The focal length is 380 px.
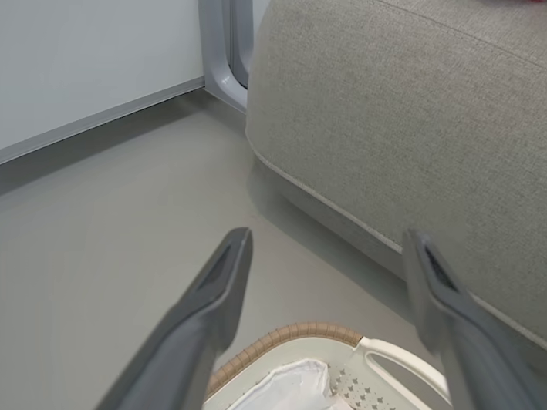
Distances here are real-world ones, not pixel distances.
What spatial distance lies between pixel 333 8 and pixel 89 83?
400 mm

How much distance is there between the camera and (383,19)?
34.1 cm

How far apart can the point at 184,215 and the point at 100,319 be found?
196mm

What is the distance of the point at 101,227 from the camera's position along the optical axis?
22.37 inches

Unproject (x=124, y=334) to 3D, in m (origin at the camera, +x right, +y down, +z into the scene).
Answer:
(-0.178, 0.156, 0.452)

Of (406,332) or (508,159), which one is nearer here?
(508,159)

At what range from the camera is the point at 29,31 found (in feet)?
1.67

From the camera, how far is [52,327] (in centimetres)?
45.3

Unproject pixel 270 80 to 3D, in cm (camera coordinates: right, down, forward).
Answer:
(-0.2, -13.9, 44.0)

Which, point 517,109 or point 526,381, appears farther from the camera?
point 517,109

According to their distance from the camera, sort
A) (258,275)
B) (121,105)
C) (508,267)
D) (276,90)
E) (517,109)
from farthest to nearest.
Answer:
(121,105) > (258,275) > (276,90) > (508,267) > (517,109)

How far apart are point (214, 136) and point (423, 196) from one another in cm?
48.4

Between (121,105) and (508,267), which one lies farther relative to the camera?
(121,105)

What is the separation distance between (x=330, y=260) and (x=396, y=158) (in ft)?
0.77

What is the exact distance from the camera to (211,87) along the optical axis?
0.72 metres

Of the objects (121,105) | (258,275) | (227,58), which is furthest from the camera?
(227,58)

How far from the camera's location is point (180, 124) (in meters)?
0.77

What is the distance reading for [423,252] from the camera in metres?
0.10

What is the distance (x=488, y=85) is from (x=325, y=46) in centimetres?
15.8

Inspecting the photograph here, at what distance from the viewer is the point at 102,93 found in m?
0.62

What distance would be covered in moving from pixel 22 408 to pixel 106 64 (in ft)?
1.54

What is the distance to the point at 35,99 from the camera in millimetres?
555

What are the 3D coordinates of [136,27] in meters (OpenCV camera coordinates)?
(-0.201, -0.262, 0.605)
